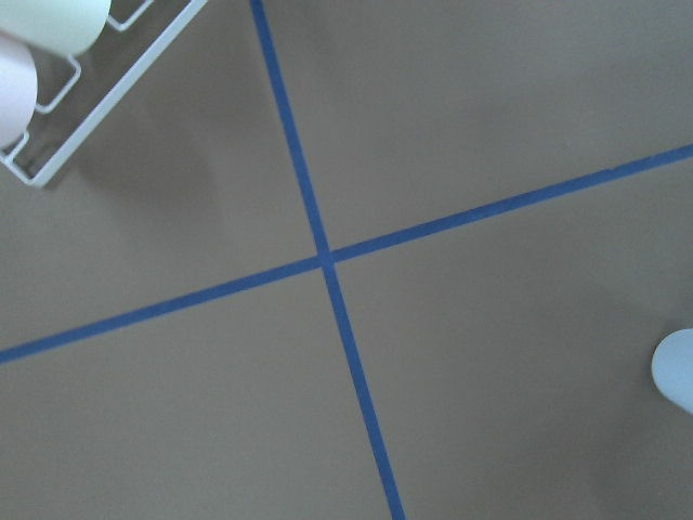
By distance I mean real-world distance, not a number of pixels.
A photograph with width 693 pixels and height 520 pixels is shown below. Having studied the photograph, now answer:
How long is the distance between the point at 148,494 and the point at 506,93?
423 millimetres

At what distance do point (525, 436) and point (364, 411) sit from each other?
126mm

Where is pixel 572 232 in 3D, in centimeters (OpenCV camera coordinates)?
(17.6, -2.4, 39.4)

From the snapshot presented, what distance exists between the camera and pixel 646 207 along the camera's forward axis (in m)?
0.39

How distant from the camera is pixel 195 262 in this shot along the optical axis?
399 mm

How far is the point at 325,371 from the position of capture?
394 millimetres

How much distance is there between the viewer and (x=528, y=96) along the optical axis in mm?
399

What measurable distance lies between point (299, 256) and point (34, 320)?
0.715 ft

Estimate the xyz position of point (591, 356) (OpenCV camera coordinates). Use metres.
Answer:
(0.190, 0.073, 0.390)

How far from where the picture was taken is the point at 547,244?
0.39m

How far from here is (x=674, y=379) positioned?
356mm

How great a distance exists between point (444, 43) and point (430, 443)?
315mm

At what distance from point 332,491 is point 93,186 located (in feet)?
1.00

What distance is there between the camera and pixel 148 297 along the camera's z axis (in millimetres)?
399

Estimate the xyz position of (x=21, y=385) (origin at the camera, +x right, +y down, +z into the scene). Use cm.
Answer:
(-25.9, 9.7, 39.9)

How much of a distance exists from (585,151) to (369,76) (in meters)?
0.18

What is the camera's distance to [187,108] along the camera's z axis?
40.4 centimetres

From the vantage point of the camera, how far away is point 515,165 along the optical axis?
397 millimetres
